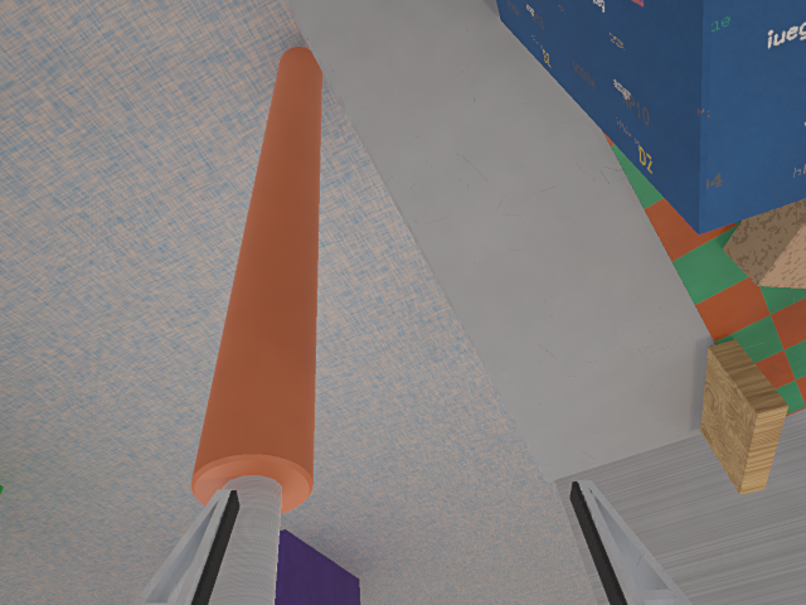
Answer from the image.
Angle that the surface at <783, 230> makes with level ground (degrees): 90 degrees
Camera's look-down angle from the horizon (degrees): 48 degrees
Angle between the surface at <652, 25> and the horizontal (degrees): 90 degrees
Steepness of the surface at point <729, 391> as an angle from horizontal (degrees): 90 degrees
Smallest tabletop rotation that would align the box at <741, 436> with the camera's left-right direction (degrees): 71 degrees
